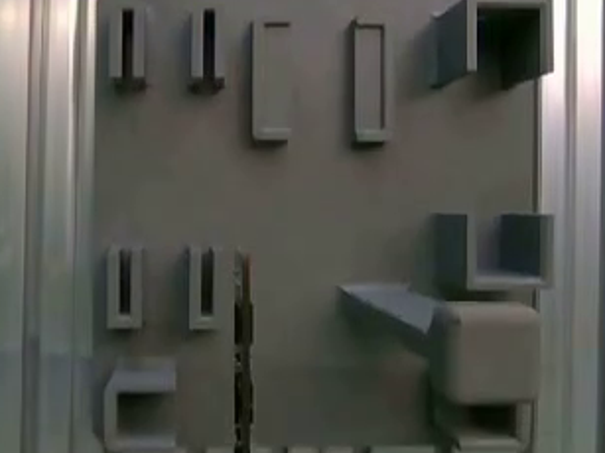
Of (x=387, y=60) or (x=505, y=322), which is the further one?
(x=387, y=60)

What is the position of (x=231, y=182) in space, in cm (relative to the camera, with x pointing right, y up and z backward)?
(-3.3, 2.1, -36.2)

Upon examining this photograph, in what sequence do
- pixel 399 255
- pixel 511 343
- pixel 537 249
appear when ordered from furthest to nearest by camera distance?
1. pixel 399 255
2. pixel 537 249
3. pixel 511 343

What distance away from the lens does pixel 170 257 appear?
0.358 meters

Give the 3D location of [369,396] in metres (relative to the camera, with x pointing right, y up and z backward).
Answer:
(0.030, -0.080, -0.378)

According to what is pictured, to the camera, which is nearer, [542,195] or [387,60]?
[387,60]

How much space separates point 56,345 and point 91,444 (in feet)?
0.163

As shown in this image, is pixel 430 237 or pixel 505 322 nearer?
pixel 505 322

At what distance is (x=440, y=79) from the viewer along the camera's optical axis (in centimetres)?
37.2

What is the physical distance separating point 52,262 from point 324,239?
12.8 cm

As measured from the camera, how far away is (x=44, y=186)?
13.92 inches

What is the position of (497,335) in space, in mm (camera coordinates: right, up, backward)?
(56, -32, -240)

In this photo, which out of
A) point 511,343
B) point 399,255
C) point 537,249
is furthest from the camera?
point 399,255

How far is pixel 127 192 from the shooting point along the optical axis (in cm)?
35.4

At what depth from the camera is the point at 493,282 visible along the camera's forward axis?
344 millimetres

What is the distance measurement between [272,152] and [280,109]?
0.021 metres

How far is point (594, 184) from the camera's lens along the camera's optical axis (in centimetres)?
39.7

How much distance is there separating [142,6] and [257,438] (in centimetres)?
20.4

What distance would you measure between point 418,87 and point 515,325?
0.540 feet

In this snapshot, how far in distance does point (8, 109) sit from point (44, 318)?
0.100 metres

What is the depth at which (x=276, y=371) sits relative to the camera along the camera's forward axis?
0.369 m

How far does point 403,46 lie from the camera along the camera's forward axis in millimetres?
374

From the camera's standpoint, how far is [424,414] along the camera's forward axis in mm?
382
